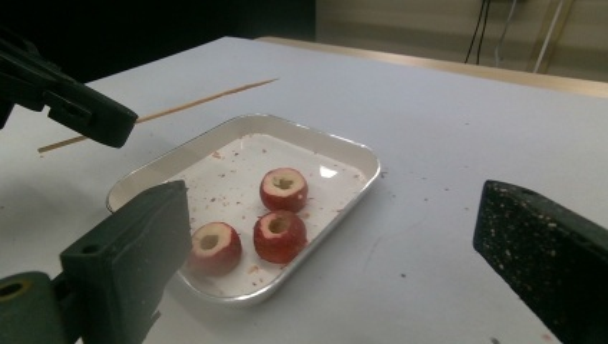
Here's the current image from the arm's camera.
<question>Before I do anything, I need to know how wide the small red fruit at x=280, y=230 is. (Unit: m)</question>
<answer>Around 0.028m.</answer>
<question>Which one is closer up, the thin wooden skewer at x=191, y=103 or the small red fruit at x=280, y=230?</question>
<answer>The small red fruit.</answer>
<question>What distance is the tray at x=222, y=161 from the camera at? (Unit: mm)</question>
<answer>Around 258mm.</answer>
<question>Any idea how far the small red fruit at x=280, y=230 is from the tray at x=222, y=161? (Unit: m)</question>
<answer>Around 0.110m.</answer>
